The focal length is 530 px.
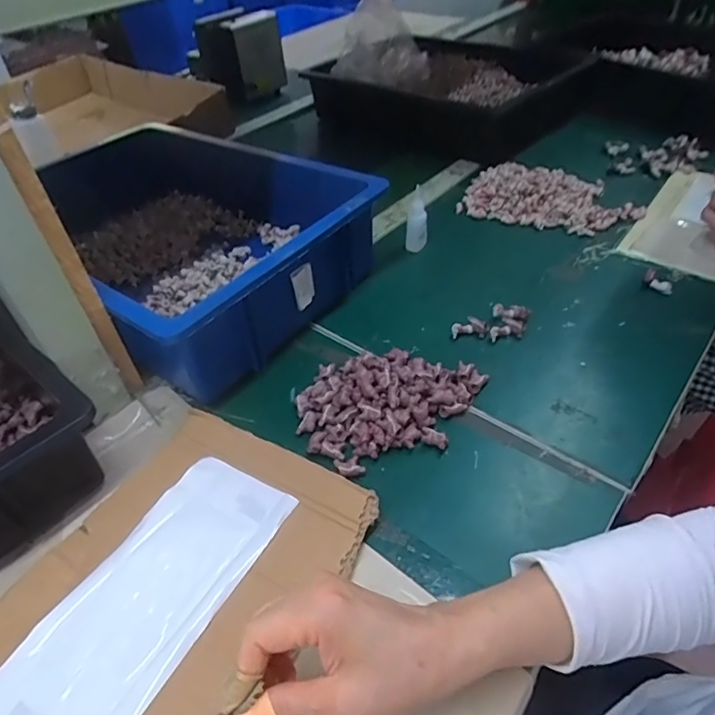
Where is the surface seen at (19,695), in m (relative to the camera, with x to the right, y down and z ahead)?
(-0.212, 0.212, 0.332)

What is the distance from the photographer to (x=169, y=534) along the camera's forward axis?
0.41m

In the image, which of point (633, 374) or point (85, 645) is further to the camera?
point (633, 374)

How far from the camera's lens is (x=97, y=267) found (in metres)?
0.69

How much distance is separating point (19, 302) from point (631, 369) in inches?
21.33

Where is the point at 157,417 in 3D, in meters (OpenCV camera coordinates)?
(-0.192, 0.058, 0.507)

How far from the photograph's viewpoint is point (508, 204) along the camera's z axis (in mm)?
732

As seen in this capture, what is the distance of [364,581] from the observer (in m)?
0.39

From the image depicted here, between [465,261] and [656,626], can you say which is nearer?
[656,626]

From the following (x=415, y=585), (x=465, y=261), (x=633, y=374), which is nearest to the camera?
(x=415, y=585)

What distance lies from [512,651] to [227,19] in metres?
1.13

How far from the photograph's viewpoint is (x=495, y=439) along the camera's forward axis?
1.542ft

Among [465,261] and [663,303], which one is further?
[465,261]

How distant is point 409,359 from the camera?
53.4 centimetres

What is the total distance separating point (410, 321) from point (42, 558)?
0.41m

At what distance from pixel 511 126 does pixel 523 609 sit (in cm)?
88.1

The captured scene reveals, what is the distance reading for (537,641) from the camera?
300 millimetres

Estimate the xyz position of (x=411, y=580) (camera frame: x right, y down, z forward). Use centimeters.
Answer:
(3.9, 16.1, 38.3)

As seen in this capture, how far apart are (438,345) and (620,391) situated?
182 mm

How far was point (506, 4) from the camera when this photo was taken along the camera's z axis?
1.76m

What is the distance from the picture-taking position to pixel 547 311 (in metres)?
0.59

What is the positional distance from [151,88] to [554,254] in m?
0.85

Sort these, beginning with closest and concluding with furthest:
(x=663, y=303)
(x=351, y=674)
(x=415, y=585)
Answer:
1. (x=351, y=674)
2. (x=415, y=585)
3. (x=663, y=303)
